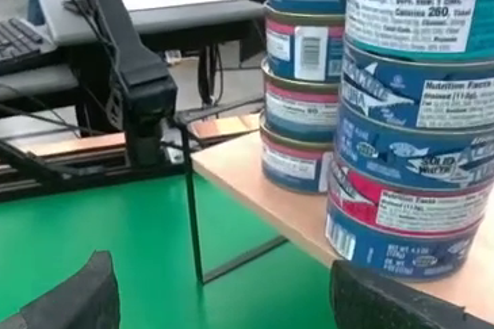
**Question:** how much further does the gripper need to advance to be level with the blue-labelled tin at pixel (418, 159)
1: 14.1 cm
2: 10.0 cm
3: 19.8 cm
4: 7.1 cm
**Answer:** 2: 10.0 cm

**Question:** Are the gripper and the blue-and-red labelled tin at pixel (305, 35) aligned to within 5 cm?
1: Yes
2: No
**Answer:** 2: No

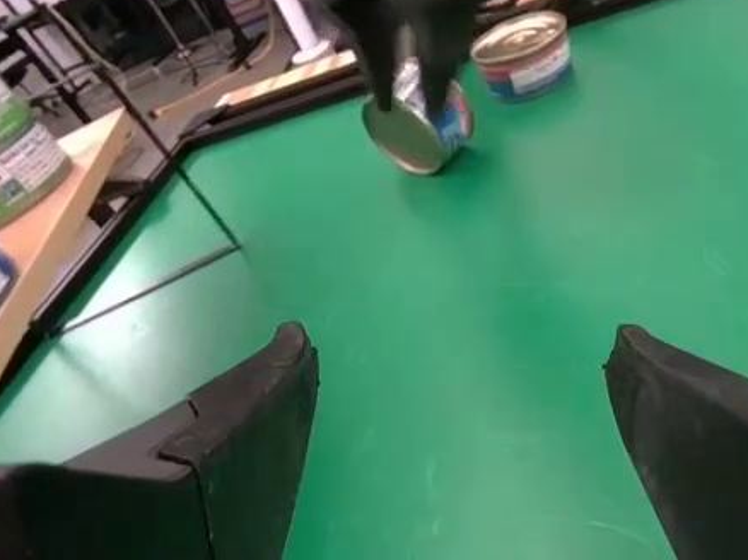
**Question:** how much further does the gripper need to advance to be level with the lid at pixel (402, 134)
1: 268.2 cm
2: 34.4 cm
3: 68.2 cm
4: 135.3 cm
**Answer:** 2: 34.4 cm

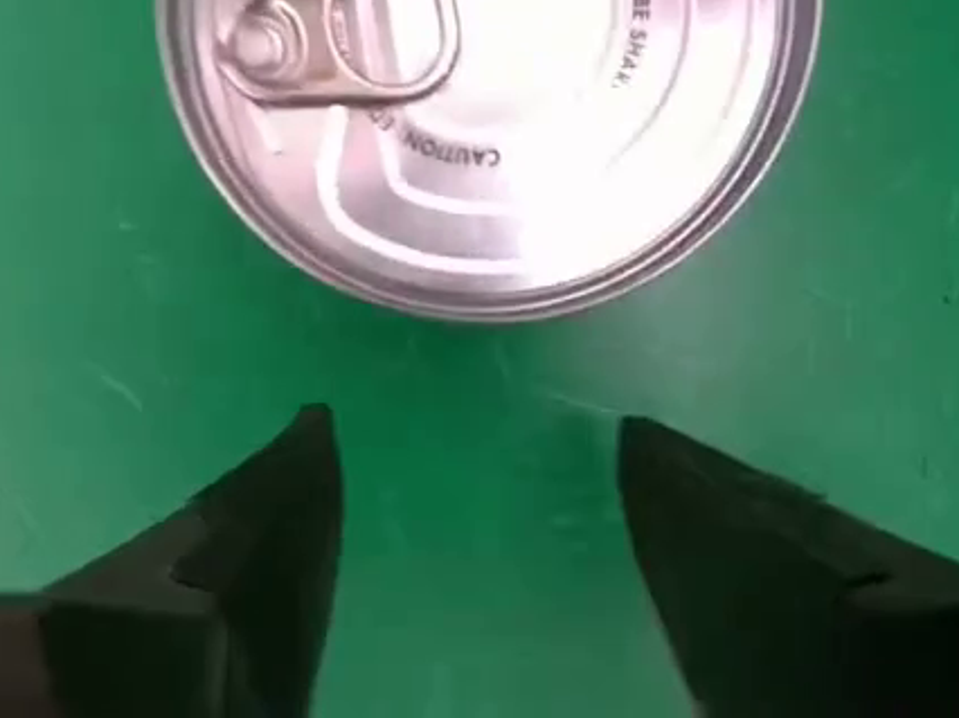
**Question:** how much further does the gripper need to advance to be level with the silver-lidded tin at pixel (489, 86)
1: 7.4 cm
2: 5.0 cm
3: 11.0 cm
4: 3.3 cm
**Answer:** 4: 3.3 cm

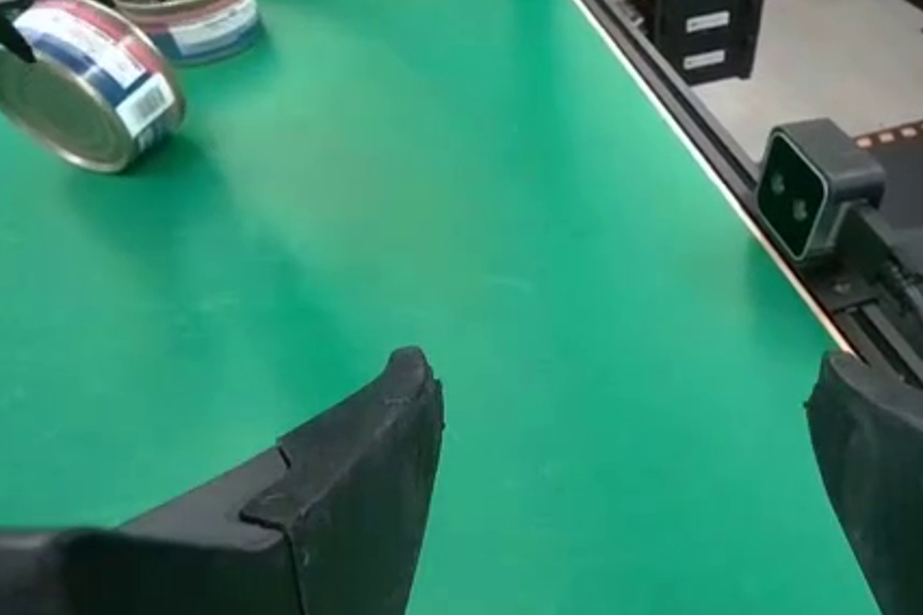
**Question:** how much further does the gripper need to advance to be level with the can at pixel (98, 98)
1: 25.3 cm
2: 10.6 cm
3: 16.4 cm
**Answer:** 1: 25.3 cm

